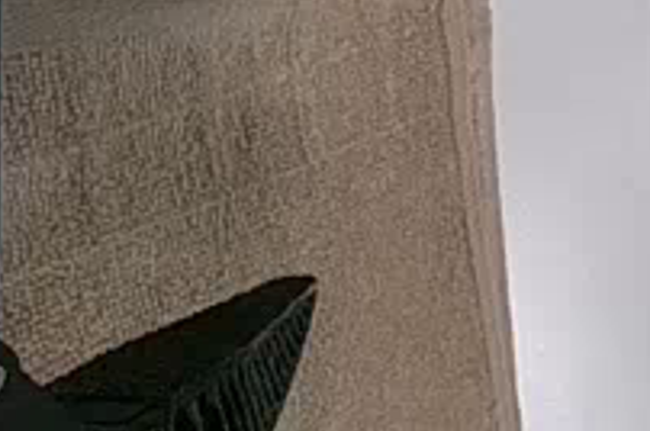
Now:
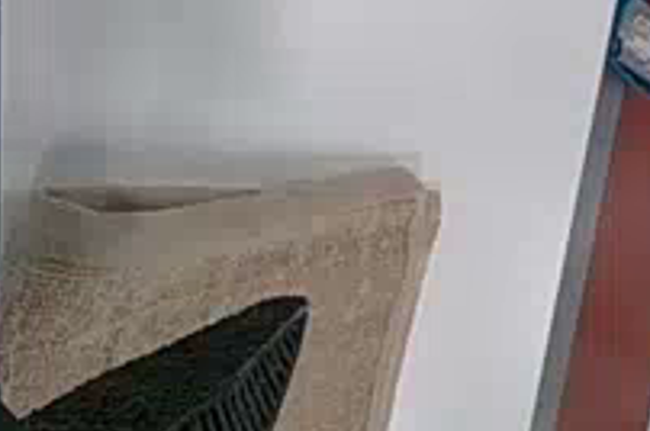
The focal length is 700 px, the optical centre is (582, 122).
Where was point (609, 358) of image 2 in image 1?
out of view
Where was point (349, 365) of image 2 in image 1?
[358, 11]
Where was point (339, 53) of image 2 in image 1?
out of view
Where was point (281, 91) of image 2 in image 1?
out of view
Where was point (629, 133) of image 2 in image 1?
out of view
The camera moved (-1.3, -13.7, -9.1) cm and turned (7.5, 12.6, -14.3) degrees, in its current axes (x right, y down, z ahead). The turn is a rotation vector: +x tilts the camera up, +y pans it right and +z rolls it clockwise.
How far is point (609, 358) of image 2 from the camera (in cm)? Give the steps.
In image 1: out of view, so can't triangulate
Depth ≈ 256.3 cm
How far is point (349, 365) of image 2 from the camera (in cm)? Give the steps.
In image 1: (358, 11)
Lens distortion: small
With the camera's turn undone = (358, 11) rotated by (-7.5, -12.6, 14.3) degrees = (207, 21)
Parallax in y = 21 − 365 = -344 px
Pixels from centre = 21 − 122 = -101 px
Depth = (focal length × move down − pixels from centre × move ahead) / parallax = (700 × (-13.7) − (-101) × (-9.1)) / (-344) = (-9590 − 919.1) / (-344) = -10509.1 / (-344) = 30.5 cm
